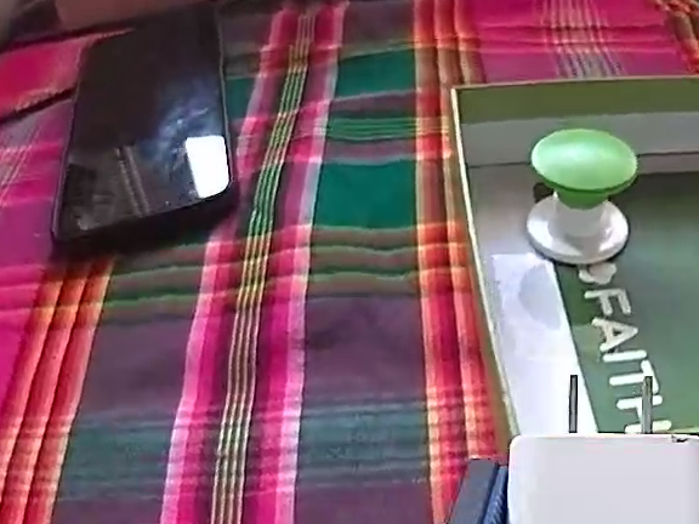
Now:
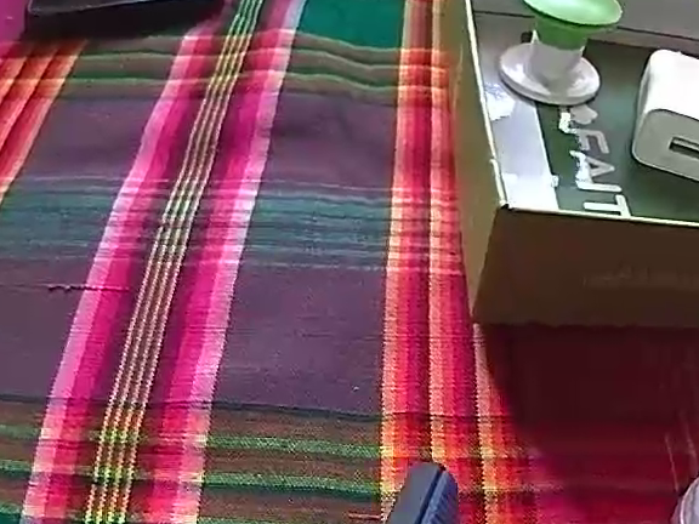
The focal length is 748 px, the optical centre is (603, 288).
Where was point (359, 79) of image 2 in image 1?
[380, 270]
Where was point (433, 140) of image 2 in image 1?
[459, 328]
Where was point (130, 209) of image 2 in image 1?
[186, 442]
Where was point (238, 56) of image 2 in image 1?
[261, 260]
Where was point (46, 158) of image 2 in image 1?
[100, 391]
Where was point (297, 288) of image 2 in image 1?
[351, 508]
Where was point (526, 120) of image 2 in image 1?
[546, 289]
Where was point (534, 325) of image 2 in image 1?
hidden
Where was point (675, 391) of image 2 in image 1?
out of view
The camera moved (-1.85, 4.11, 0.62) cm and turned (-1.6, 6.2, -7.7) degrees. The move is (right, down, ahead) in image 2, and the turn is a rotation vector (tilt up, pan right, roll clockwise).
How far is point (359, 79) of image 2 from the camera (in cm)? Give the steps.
Match in image 1: (380, 270)
Lens distortion: too large to triangulate
Depth ~ 21.8 cm
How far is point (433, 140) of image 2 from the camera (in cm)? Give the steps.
Match in image 1: (459, 328)
Lens distortion: small
Without the rotation = (459, 328) rotated by (1.6, -6.2, 7.7) degrees = (371, 282)
Disparity in y = 282 - 140 = 142 px
Pixels from centre = 282 - 288 = -6 px
Depth = (focal length * move down - pixels from centre * move ahead) / disparity = (748 * 4.11 - (-6) * 0.62) / 142 = (3074.28 - (-3.72)) / 142 = 3078 / 142 = 21.7 cm
